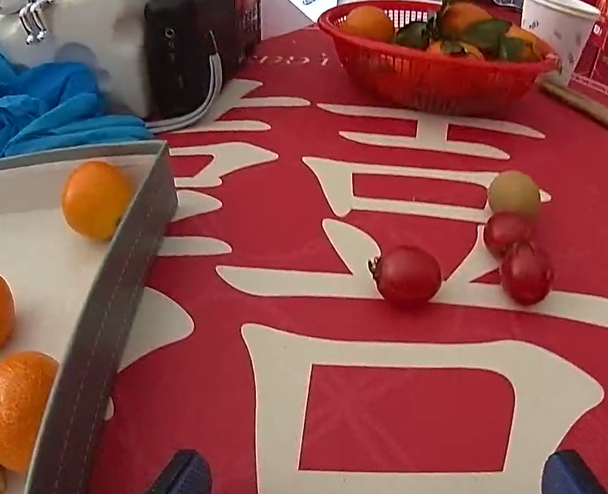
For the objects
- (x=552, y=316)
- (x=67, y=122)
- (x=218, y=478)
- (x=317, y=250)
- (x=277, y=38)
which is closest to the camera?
(x=218, y=478)

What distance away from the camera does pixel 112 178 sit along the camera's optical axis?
0.617 ft

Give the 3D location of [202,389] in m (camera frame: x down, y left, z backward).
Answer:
(0.046, 0.035, -0.145)

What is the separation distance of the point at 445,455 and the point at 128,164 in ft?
0.59

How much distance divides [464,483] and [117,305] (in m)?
0.13

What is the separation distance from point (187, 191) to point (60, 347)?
4.04 inches

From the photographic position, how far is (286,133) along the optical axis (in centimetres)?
26.8

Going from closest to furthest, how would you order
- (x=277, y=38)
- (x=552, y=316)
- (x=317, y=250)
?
(x=552, y=316), (x=317, y=250), (x=277, y=38)

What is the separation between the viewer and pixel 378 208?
212 millimetres

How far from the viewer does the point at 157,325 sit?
0.17m

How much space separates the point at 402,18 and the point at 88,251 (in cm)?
31.0

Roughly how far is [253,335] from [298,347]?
0.057ft

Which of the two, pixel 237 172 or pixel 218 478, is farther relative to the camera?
pixel 237 172

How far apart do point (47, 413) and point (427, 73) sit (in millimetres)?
251

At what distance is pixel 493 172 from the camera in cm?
23.6

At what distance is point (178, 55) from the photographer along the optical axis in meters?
0.25

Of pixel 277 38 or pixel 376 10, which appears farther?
pixel 277 38

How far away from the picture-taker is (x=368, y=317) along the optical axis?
0.16 m

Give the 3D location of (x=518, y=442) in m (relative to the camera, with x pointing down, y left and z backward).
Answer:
(0.061, -0.068, -0.124)

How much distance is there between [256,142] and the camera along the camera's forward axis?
0.26m

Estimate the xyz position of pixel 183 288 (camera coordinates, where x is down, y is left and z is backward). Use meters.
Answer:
(0.015, 0.049, -0.179)

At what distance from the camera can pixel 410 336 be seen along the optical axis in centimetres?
15.7

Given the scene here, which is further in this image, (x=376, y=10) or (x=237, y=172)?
(x=376, y=10)
